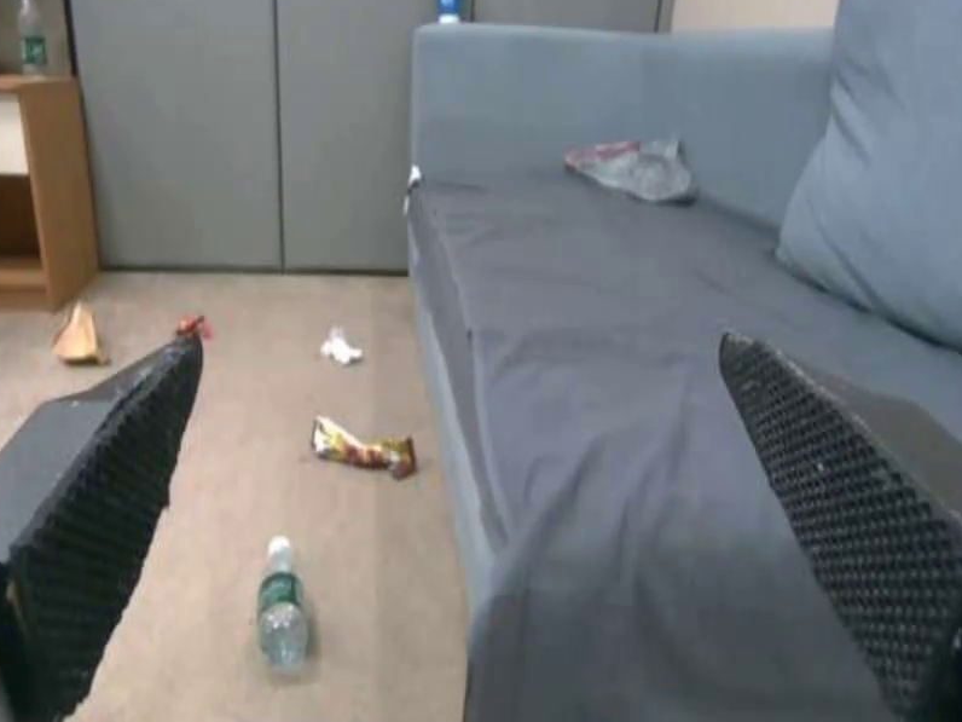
The bottle @ (284, 624) measures 2 inches across.
From where the picture was taken, the bottle @ (284, 624) is about 28 inches away.
